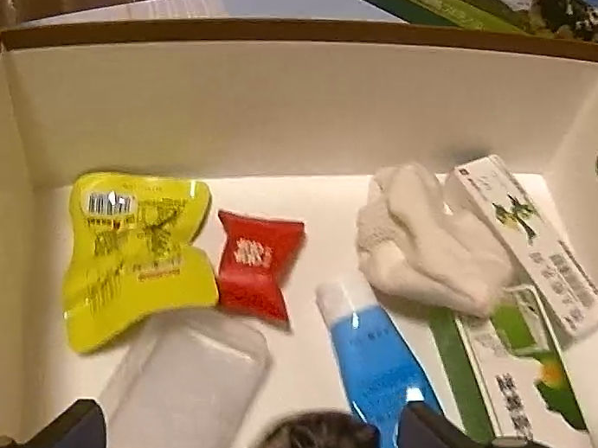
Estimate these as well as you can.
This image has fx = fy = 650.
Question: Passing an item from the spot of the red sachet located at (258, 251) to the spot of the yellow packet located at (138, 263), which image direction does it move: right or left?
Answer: left

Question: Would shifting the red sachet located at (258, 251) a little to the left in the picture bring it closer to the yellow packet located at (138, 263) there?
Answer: yes

